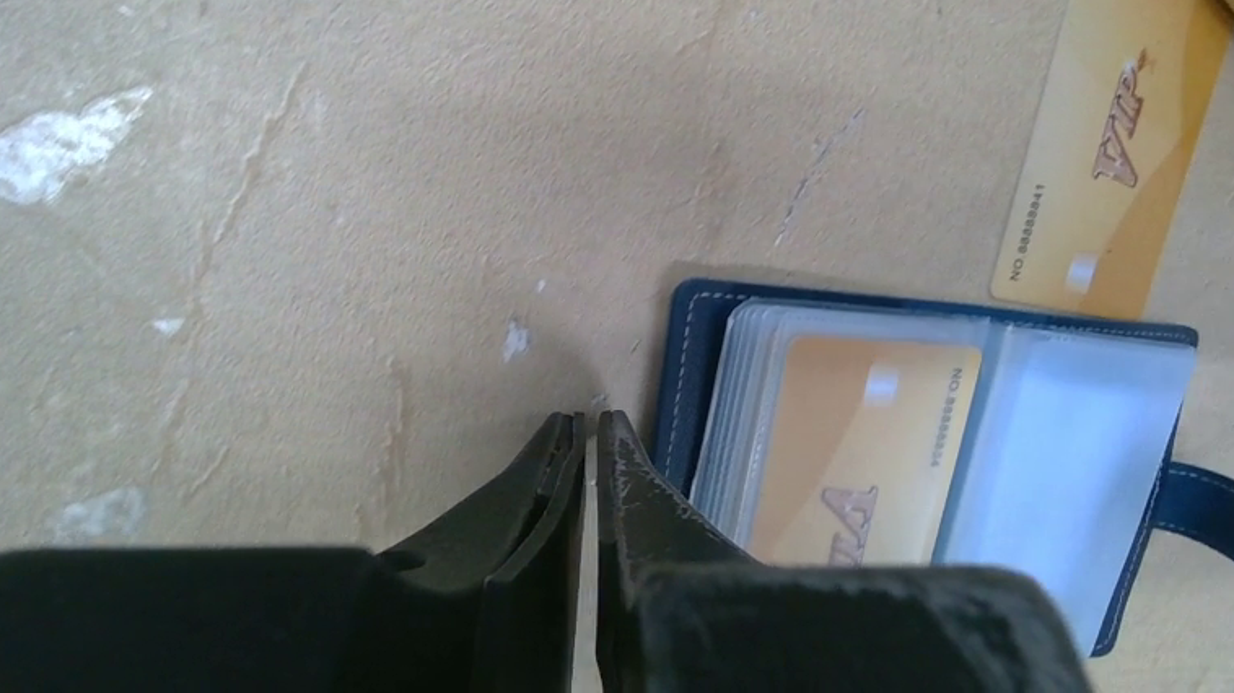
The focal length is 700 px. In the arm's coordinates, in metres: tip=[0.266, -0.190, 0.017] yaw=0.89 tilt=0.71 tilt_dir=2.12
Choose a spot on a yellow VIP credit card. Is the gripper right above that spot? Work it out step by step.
Yellow VIP credit card: at (1146, 26)
Going straight down, the gripper lands at: (584, 418)
Error right in the image ≈ 0.143 m
Error up in the image ≈ 0.092 m
Image right, in the arm's axes = (cos(yaw), sin(yaw)) = (cos(0.89), sin(0.89)) = (0.629, 0.777)
Image up, in the arm's axes = (-sin(yaw), cos(yaw)) = (-0.777, 0.629)
Move = error right × image right + error up × image up = 0.143 × (0.629, 0.777) + 0.092 × (-0.777, 0.629) = (0.018, 0.169) m
Goal = tip + move = (0.266, -0.190) + (0.018, 0.169) = (0.284, -0.021) m
Distance to move = √(0.018² + 0.169²) = 0.170 m
Lined up (within 0.02 m)? 0.170 ≥ 0.02, so no
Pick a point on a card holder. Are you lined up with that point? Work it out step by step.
Card holder: at (1203, 506)
Going straight down, the gripper lands at: (584, 418)
Error right in the image ≈ 0.171 m
Error up in the image ≈ -0.034 m
Image right, in the arm's axes = (cos(yaw), sin(yaw)) = (cos(0.89), sin(0.89)) = (0.629, 0.777)
Image up, in the arm's axes = (-sin(yaw), cos(yaw)) = (-0.777, 0.629)
Move = error right × image right + error up × image up = 0.171 × (0.629, 0.777) + (-0.034) × (-0.777, 0.629) = (0.134, 0.111) m
Goal = tip + move = (0.266, -0.190) + (0.134, 0.111) = (0.400, -0.079) m
Distance to move = √(0.134² + 0.111²) = 0.174 m
Lined up (within 0.02 m)? 0.174 ≥ 0.02, so no
